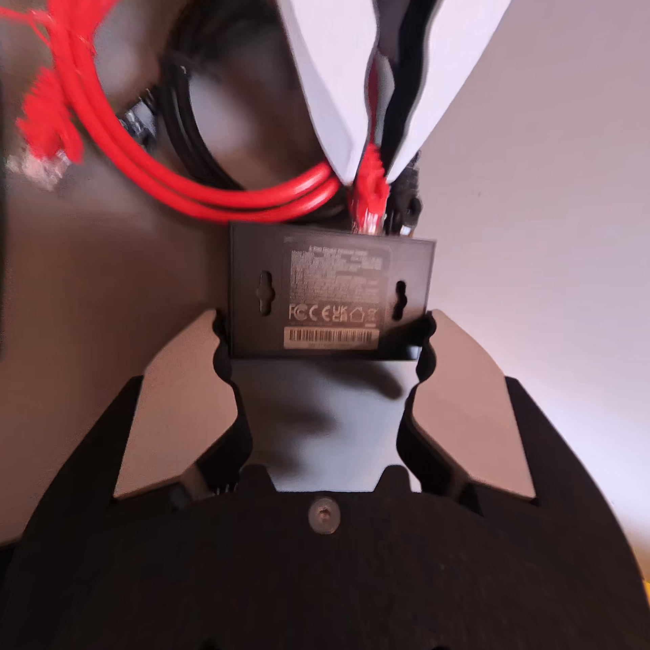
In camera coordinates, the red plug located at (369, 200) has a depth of four inches.
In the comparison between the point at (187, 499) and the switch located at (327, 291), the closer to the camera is the point at (187, 499).
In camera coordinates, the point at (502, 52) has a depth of five inches.
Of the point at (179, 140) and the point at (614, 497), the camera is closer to the point at (179, 140).
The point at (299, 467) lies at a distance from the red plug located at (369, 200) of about five inches.
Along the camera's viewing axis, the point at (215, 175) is five inches out.
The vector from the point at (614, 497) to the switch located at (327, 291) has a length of eight inches.
